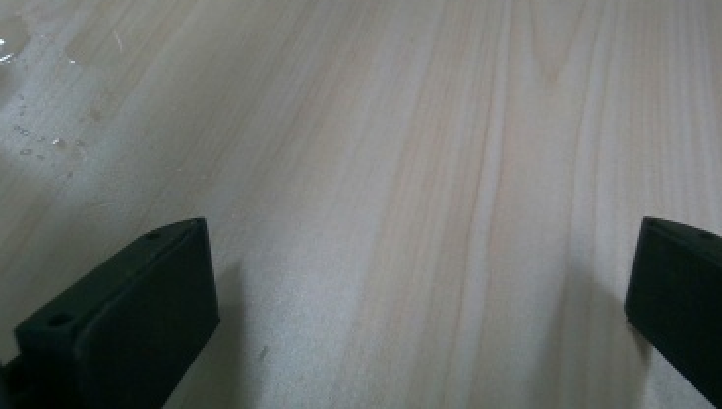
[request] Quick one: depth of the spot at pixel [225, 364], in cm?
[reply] 9.3cm
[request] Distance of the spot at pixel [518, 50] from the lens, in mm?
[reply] 133mm
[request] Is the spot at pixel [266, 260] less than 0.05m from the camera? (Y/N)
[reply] N
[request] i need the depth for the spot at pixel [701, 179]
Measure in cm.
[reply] 11.0cm
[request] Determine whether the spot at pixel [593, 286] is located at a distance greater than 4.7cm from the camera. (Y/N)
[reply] Y
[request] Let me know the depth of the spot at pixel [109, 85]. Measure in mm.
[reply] 130mm
